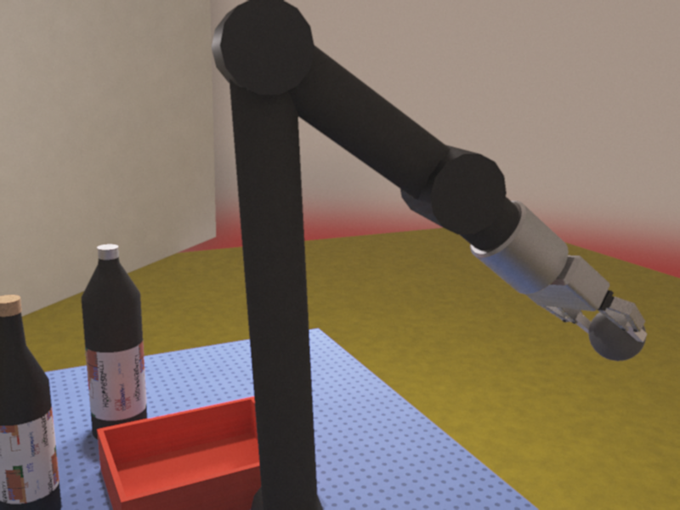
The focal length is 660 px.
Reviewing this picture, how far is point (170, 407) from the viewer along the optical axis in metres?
1.162

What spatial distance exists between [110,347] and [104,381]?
58 millimetres

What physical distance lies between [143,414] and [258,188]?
2.069 feet

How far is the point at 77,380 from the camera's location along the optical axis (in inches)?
49.35

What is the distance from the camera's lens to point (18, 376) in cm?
80.4

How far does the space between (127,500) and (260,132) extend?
50.9 centimetres

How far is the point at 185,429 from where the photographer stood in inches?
40.37

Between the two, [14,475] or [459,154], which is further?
[14,475]

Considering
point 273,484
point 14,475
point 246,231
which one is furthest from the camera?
point 14,475

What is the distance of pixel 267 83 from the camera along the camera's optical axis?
550 millimetres

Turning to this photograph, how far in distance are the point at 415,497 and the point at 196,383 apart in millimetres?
506

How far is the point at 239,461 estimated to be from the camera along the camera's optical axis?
1.001 meters

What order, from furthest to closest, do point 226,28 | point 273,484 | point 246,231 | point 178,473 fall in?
point 178,473 → point 273,484 → point 246,231 → point 226,28

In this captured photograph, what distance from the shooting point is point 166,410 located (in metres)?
1.150

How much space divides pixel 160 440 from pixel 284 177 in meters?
0.595

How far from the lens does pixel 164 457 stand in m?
1.007

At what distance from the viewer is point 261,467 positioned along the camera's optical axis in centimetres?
68.5

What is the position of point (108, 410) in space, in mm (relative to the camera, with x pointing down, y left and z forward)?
(245, 363, 1033)

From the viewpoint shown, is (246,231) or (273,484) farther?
(273,484)

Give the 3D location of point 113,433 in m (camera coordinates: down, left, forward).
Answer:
(0.263, 0.334, 0.971)

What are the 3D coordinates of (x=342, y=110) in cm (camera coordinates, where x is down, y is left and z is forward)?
(-12.9, -0.3, 58.5)

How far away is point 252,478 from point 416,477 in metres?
0.252
